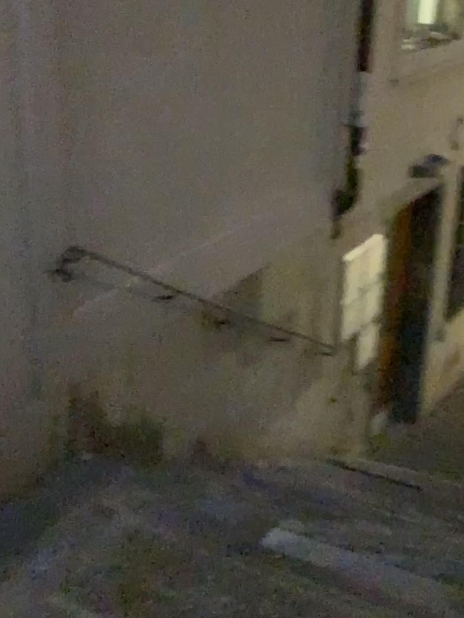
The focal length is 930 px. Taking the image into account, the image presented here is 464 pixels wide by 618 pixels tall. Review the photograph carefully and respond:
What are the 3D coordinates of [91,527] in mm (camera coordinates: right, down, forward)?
(-391, 612, 2703)

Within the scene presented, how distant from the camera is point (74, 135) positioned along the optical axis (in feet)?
10.7

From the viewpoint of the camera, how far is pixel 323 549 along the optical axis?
290cm

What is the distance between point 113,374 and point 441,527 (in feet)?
5.07

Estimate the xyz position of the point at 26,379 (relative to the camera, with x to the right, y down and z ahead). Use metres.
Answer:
(-0.72, 0.24, 3.34)

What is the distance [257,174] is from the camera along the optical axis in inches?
175

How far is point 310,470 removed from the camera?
4733mm

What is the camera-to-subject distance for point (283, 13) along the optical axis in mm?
4293

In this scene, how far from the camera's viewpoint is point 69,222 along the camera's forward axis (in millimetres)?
3348

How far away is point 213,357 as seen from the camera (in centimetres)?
444

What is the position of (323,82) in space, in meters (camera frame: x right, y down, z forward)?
(0.48, -1.20, 4.84)

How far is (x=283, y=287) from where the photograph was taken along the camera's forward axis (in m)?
4.89

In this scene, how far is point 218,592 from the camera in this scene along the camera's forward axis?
201 centimetres
